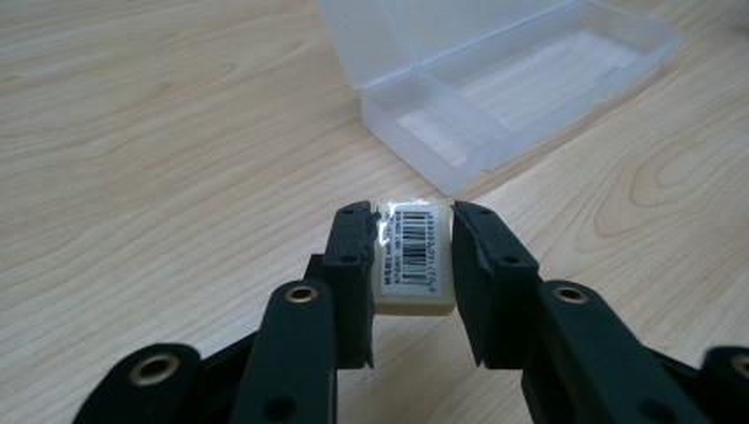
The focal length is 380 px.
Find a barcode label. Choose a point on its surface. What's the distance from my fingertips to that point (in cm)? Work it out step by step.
Where the fingertips would meet: at (407, 237), depth ≈ 11.4 cm
Barcode label: at (408, 237), depth ≈ 10.4 cm
Forward = object depth − fingertip depth = 10.4 − 11.4 = -1.0 cm
Right of the fingertips ≈ 0.0 cm
Down from the fingertips ≈ -0.1 cm
Distance = √(forward² + right² + down²) = √((-1.0)² + 0.0² + (-0.1)²) = 1.0 cm
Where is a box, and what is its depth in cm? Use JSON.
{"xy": [477, 73], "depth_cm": 25.0}
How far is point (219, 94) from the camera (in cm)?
23.1
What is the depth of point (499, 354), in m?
0.078
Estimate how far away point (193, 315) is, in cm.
14.3
